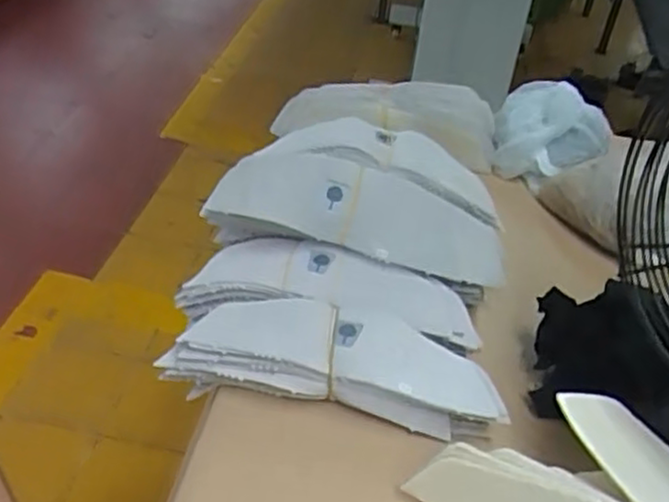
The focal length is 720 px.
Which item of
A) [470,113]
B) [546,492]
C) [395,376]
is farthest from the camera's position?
[470,113]

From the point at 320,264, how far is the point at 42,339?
119.6 centimetres

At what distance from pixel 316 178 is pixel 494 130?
0.992 feet

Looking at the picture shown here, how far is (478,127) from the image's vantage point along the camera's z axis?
736 mm

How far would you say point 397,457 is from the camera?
0.437 m

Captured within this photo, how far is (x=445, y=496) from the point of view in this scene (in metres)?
0.401

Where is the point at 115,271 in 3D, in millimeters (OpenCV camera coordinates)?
(-502, 46, 1648)

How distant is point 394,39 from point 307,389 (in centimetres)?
242.4

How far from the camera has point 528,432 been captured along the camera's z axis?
0.476 meters

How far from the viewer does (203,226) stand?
70.79 inches

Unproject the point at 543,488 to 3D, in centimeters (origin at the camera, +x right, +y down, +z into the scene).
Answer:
(11.0, 12.5, 37.7)

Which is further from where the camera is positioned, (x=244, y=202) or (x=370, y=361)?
(x=244, y=202)

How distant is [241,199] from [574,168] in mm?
331

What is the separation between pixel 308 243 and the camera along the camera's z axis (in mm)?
514

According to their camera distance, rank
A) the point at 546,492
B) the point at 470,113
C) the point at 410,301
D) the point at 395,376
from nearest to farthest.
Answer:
the point at 546,492
the point at 395,376
the point at 410,301
the point at 470,113

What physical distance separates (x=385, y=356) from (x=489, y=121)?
37.3 cm

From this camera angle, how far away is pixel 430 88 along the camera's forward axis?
0.712 meters

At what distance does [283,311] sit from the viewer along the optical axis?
480 millimetres

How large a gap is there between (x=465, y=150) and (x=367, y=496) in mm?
380

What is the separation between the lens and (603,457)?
38.4cm

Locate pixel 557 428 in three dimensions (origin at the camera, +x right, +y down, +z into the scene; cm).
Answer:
(14.6, 11.6, 47.2)

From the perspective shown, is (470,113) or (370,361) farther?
(470,113)

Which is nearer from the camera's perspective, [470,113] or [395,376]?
[395,376]
